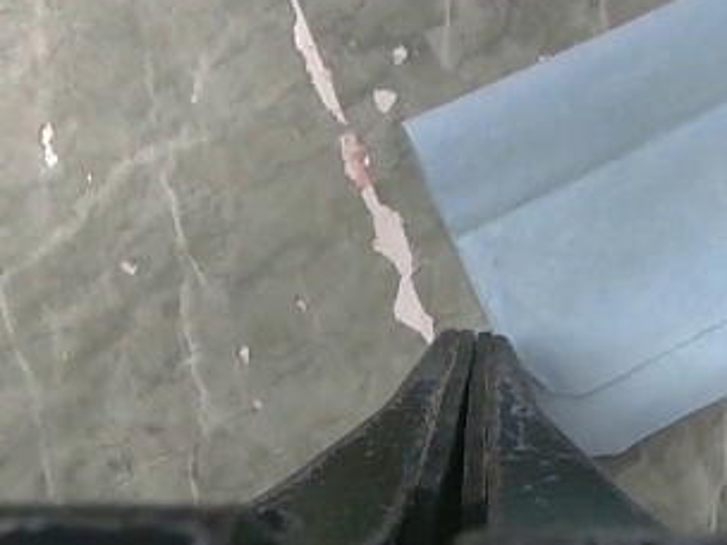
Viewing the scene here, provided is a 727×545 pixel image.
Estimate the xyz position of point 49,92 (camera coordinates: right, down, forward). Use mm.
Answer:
(-54, -32, 173)

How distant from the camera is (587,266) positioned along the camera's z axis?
172 millimetres

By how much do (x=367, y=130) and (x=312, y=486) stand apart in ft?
0.315

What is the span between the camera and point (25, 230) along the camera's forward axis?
17.5cm

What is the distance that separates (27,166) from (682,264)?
12.0cm

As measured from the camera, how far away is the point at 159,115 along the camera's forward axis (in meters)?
0.173

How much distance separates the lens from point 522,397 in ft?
0.371

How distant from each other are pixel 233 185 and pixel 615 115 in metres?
0.071

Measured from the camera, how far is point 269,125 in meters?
0.173

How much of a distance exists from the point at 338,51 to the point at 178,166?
0.115 ft

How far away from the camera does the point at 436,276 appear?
0.173 metres

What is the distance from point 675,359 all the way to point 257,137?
0.088m

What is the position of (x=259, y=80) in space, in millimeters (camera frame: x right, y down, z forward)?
(-18, -35, 172)

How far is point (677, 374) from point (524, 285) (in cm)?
3.4

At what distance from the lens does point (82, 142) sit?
0.174 meters

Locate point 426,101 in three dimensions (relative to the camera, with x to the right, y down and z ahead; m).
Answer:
(0.012, -0.031, 0.172)

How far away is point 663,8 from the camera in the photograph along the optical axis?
16.8cm

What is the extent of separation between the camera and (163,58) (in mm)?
172
